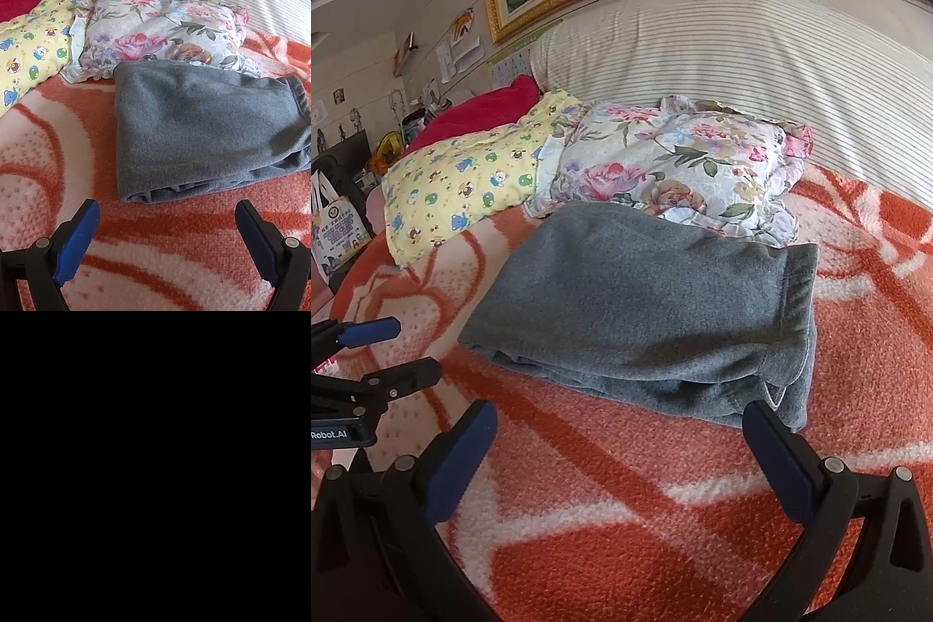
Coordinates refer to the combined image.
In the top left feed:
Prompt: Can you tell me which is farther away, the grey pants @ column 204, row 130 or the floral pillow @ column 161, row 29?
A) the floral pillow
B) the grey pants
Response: A

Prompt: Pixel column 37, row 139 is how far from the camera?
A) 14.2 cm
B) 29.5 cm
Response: B

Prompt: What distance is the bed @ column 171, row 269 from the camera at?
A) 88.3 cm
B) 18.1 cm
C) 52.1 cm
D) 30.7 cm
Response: B

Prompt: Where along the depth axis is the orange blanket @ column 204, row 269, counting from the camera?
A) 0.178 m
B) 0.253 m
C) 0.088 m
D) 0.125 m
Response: A

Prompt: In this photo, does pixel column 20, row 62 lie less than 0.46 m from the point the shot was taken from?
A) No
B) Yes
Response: B

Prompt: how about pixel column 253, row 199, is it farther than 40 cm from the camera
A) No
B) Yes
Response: A

